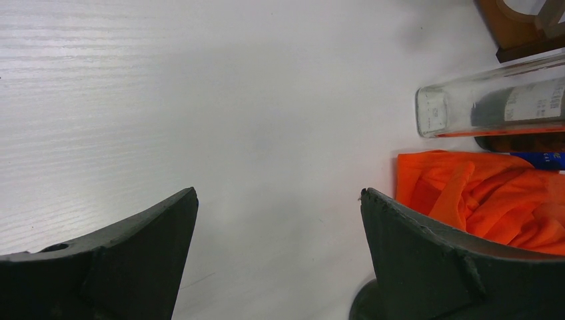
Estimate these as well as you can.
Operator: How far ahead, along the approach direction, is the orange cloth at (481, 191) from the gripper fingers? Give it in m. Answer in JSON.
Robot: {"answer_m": 0.09}
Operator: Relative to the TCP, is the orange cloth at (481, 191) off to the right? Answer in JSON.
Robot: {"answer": true}
